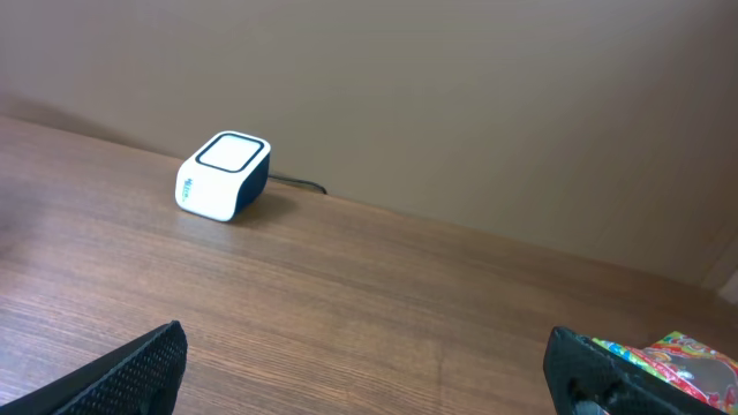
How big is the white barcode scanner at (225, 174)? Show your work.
Physical span ≈ 10.9 cm
Endpoints: (184, 163), (264, 186)
Span in pixels = sqrt((264 - 184)^2 + (186 - 163)^2) = 83 px
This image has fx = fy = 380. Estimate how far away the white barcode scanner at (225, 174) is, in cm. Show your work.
Distance = focal length * physical span / span in pixels = 380 * 10.9 / 83 = 49.9 cm
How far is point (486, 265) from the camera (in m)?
0.538
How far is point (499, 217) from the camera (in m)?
0.611
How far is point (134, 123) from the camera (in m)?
0.653
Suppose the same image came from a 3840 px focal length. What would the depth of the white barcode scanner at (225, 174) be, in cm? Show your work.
Distance = focal length * physical span / span in pixels = 3840 * 10.9 / 83 = 504.3 cm
